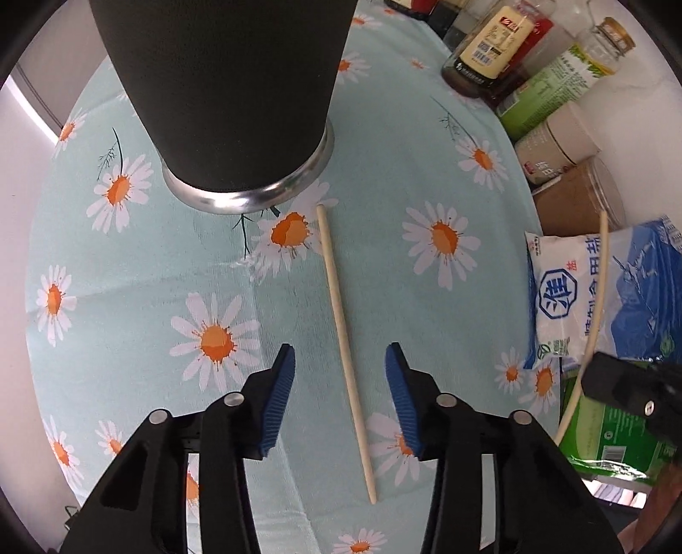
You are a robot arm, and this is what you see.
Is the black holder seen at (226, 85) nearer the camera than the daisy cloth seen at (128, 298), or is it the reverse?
The black holder.
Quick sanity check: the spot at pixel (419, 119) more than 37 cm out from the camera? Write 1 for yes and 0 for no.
0
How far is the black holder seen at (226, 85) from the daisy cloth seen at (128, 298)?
About 13.0 cm.
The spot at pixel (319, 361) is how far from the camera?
About 13.8 cm.
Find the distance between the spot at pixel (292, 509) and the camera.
About 11.9 cm.
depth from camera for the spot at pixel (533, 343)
About 17.0 cm.
